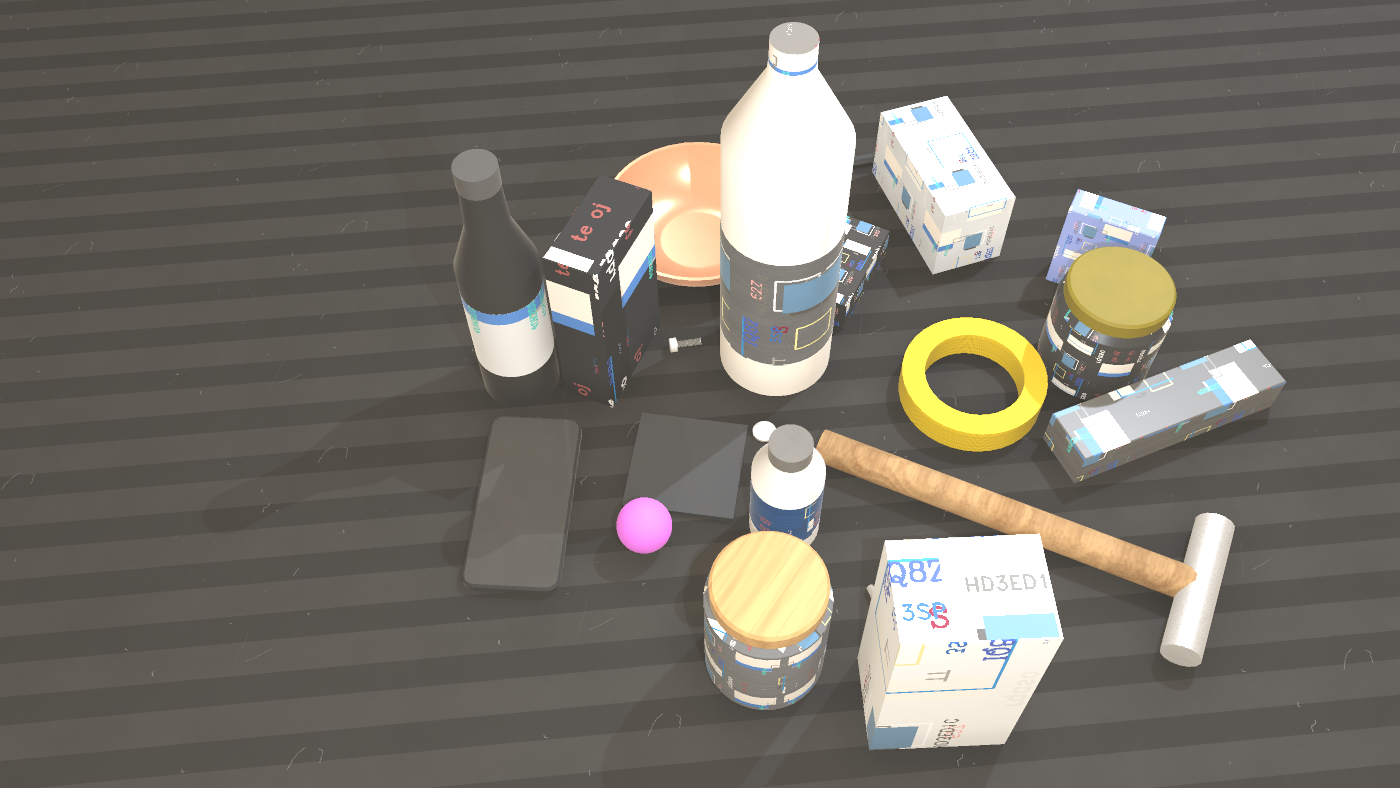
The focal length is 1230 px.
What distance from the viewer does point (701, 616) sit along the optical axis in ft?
2.815

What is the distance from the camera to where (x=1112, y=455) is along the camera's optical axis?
90.2 cm

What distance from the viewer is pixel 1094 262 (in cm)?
91.5

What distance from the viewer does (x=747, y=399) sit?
963 millimetres

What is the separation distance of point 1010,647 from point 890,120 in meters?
0.519

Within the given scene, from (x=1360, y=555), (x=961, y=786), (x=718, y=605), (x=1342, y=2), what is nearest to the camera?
(x=718, y=605)

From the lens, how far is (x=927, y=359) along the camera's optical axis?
37.72 inches

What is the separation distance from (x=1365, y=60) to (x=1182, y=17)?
173 millimetres

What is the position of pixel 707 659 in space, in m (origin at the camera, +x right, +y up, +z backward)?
(0.005, -0.176, -0.813)

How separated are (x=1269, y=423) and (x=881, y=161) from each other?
1.251ft

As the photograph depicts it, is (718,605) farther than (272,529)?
No

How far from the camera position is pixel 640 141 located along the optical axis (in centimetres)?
112.9

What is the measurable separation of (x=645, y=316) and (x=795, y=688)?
1.044 ft

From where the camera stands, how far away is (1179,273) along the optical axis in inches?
40.59

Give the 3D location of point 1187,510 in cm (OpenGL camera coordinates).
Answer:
(35.7, -8.5, -90.1)

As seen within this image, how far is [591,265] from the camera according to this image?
2.741 feet

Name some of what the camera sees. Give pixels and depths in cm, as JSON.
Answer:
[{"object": "bottle", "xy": [787, 484], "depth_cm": 81.8}]

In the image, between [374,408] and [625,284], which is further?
[374,408]
